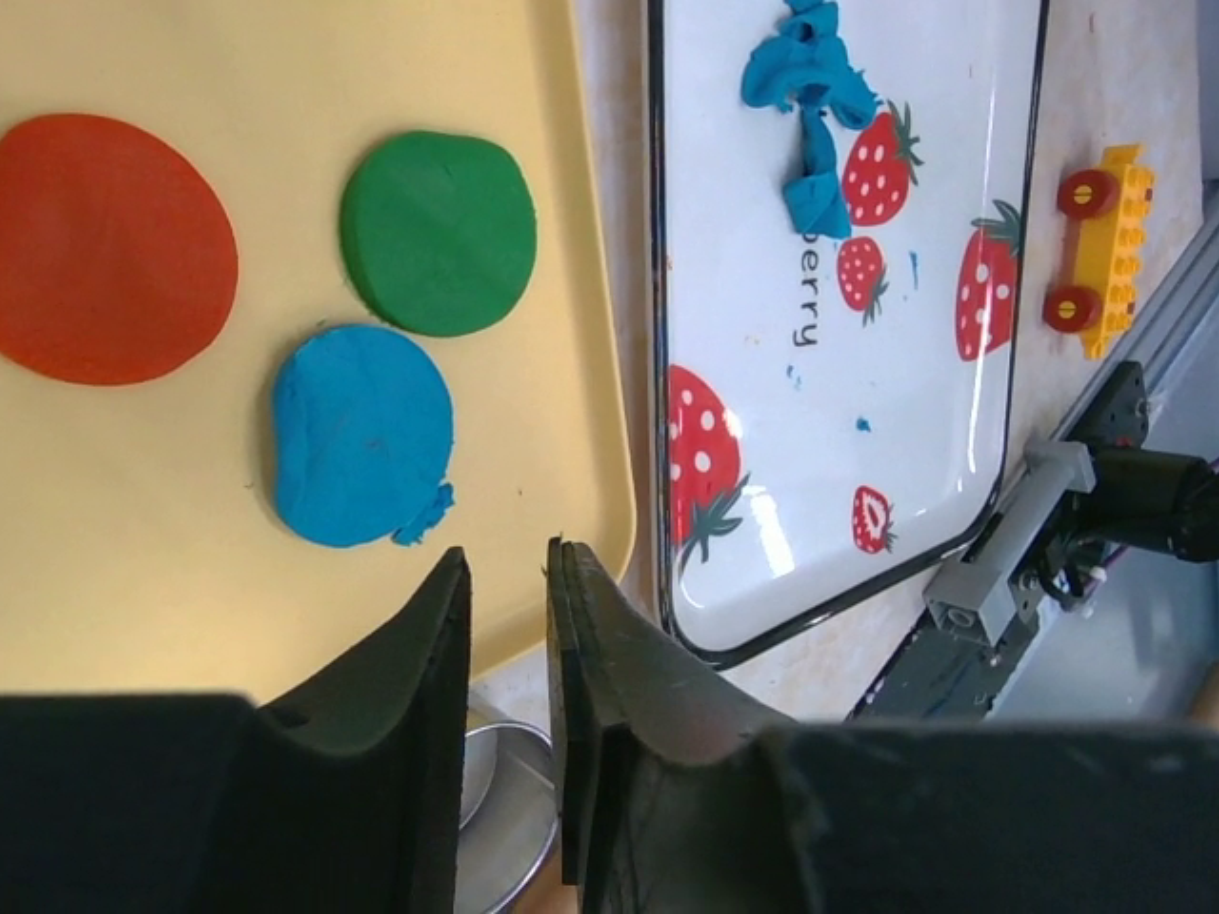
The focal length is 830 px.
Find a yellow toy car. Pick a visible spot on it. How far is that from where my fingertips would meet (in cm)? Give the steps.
Where the fingertips would meet: at (520, 564), depth ≈ 14.9 cm
Yellow toy car: at (1103, 198), depth ≈ 45.3 cm
Ahead = object depth - fingertip depth = 45.3 - 14.9 = 30.4 cm
Right of the fingertips ≈ 32.5 cm
Down from the fingertips ≈ -16.3 cm
Straight-line distance = sqrt(ahead^2 + right^2 + down^2) = sqrt(30.4^2 + 32.5^2 + (-16.3)^2) = 47.4 cm
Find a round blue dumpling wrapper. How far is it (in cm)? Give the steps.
Position in the image: (362, 417)
Edge pixels: (362, 326), (362, 543)
Size in the image = 543 - 326 = 217 px
True size ≈ 6.3 cm
Depth = focal length * true size / size in the image = 830 * 6.3 / 217 = 24.1 cm
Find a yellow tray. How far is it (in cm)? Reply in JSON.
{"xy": [21, 532], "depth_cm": 19.4}
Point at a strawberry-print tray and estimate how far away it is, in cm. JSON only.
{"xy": [835, 341], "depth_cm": 36.7}
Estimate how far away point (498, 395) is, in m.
0.266
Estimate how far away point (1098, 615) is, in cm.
61.7
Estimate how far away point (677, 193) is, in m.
0.295
